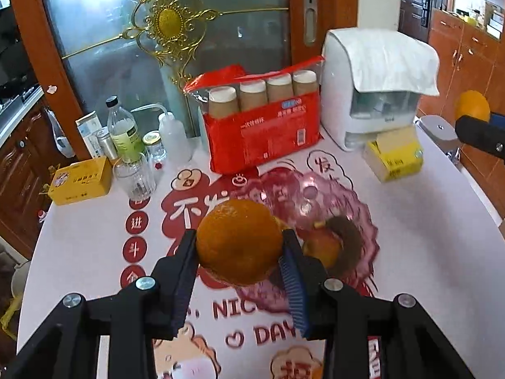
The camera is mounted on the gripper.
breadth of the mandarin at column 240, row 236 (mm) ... 38
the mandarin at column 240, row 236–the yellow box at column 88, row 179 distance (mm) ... 591
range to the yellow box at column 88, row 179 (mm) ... 558
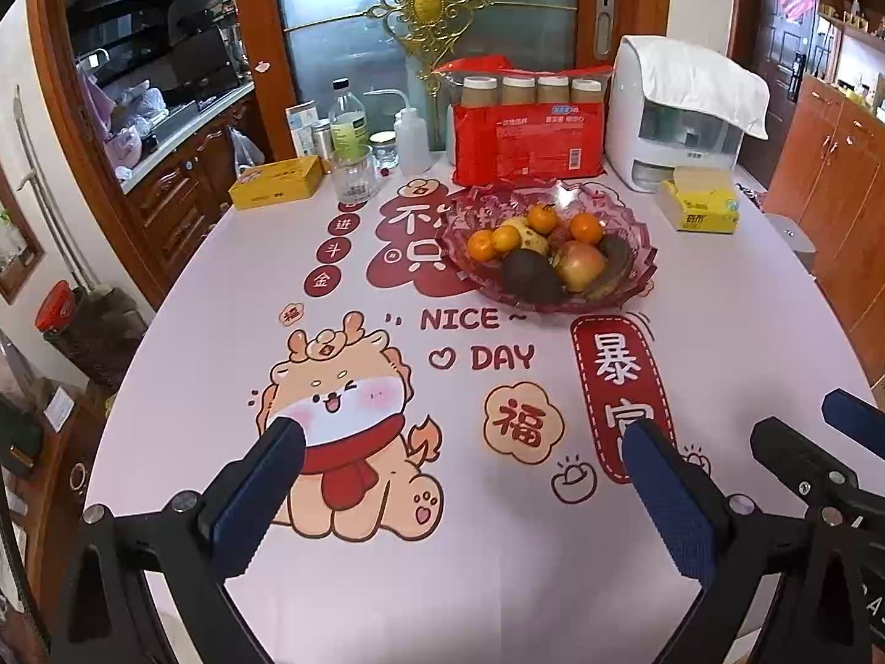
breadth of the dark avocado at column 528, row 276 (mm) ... 65
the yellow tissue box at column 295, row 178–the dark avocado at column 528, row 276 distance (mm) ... 494
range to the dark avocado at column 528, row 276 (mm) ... 416
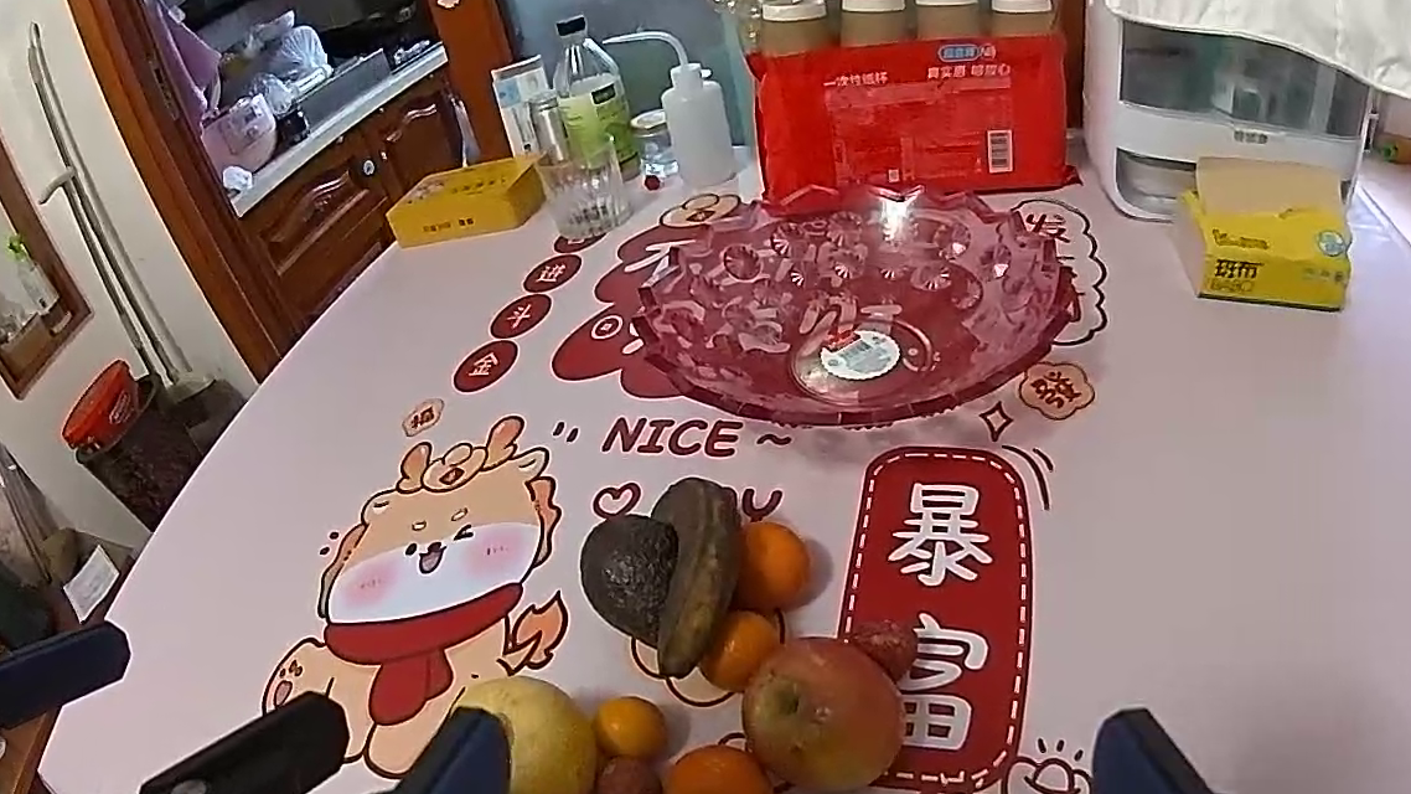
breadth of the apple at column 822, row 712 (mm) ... 67
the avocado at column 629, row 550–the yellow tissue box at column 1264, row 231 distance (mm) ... 512
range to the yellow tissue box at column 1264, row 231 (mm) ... 480
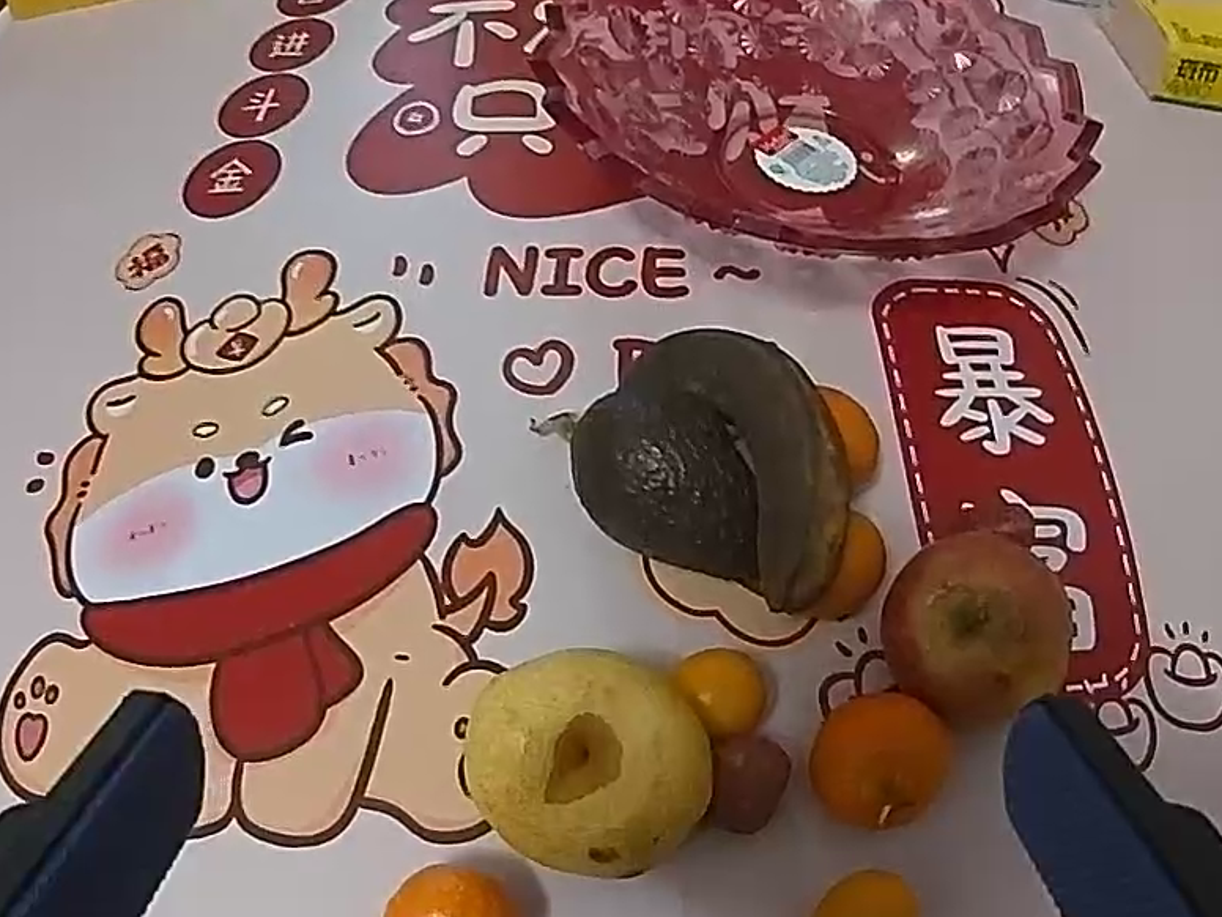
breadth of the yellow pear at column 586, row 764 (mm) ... 70
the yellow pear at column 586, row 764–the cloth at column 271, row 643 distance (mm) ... 137
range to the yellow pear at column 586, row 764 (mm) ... 260
